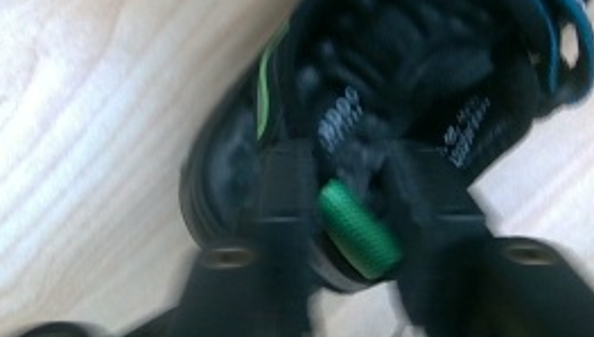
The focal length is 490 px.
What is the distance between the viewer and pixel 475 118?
14.3 cm

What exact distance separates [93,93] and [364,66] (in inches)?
3.99

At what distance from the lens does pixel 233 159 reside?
147 mm

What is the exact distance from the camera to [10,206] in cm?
17.6

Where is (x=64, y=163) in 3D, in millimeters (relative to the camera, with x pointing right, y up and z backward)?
(-83, 1, -179)

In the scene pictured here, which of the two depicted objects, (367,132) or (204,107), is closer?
(367,132)

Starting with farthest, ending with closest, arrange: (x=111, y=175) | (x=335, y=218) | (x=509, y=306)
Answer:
(x=111, y=175)
(x=335, y=218)
(x=509, y=306)

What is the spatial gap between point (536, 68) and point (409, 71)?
0.042 metres

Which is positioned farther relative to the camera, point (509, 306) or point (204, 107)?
point (204, 107)

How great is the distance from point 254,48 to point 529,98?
0.099 meters

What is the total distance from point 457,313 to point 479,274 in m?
0.010

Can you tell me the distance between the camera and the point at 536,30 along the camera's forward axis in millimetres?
146

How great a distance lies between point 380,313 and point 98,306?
0.101 meters

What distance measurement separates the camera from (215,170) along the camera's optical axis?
0.147 meters

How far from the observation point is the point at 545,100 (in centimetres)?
16.0

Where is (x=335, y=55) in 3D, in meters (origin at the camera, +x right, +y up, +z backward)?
(0.011, 0.033, -0.143)

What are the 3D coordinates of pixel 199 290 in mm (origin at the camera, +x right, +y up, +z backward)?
(-14, -18, -71)

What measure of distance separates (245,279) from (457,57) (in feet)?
0.342

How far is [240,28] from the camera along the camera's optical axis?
18.8 centimetres

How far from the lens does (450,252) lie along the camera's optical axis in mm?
80

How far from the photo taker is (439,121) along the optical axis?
0.471 ft

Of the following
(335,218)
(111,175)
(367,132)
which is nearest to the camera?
(335,218)

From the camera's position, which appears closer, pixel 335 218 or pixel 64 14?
pixel 335 218
